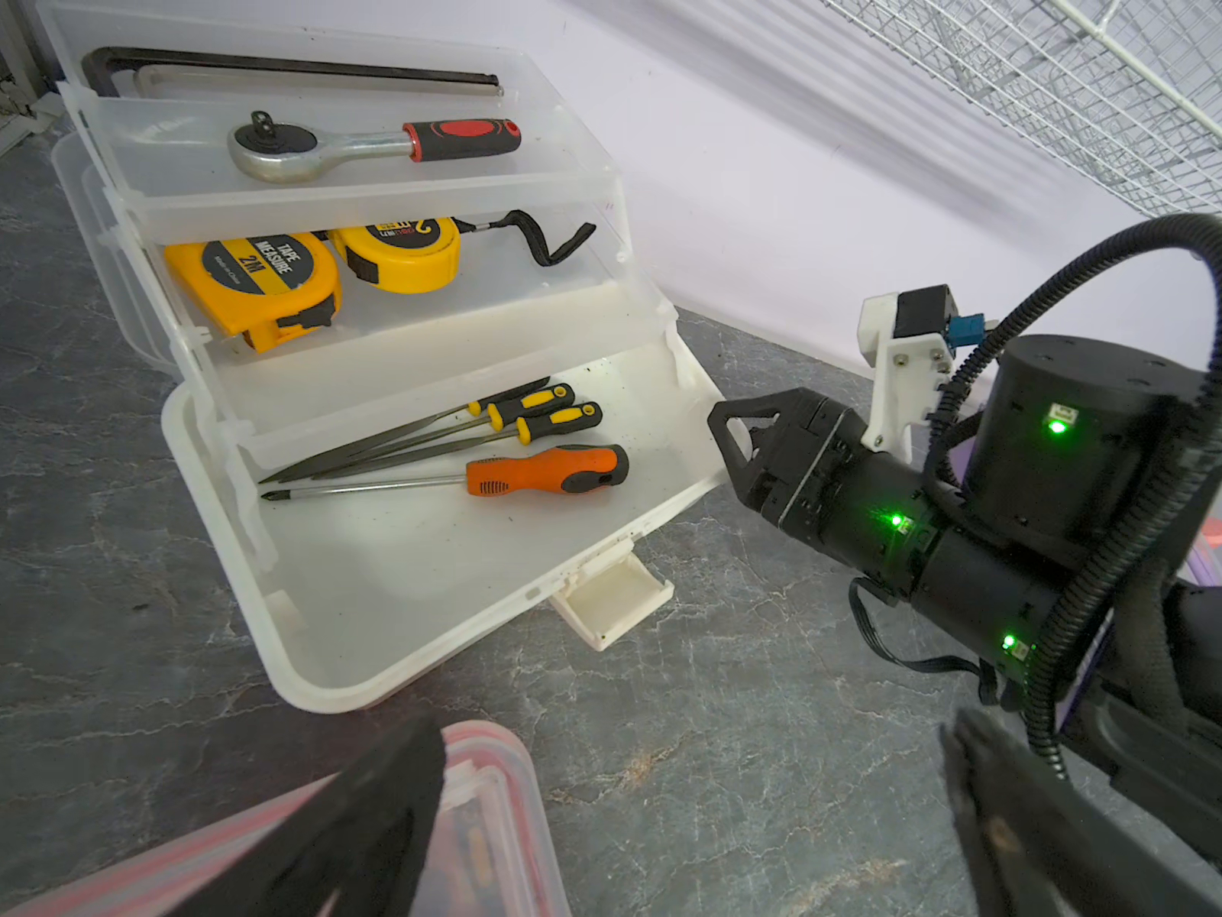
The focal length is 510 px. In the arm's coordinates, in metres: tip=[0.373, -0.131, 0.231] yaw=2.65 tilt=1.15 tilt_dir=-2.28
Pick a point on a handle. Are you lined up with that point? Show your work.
Handle: pixel (566, 469)
Where the gripper would land if it went straight down: (494, 813)
Gap right in the image ≈ 0.004 m
Gap up in the image ≈ 0.169 m
Image right, in the arm's axes = (cos(yaw), sin(yaw)) = (cos(2.65), sin(2.65)) = (-0.882, 0.472)
Image up, in the arm's axes = (-sin(yaw), cos(yaw)) = (-0.472, -0.882)
Move = gap right * image right + gap up * image up = 0.004 * (-0.882, 0.472) + 0.169 * (-0.472, -0.882) = (-0.083, -0.147) m
New position = tip + move = (0.373, -0.131) + (-0.083, -0.147) = (0.290, -0.278) m
Length of the move = sqrt((-0.083)^2 + (-0.147)^2) = 0.169 m
Lined up (within 0.02 m)? 0.169 >= 0.02, so no
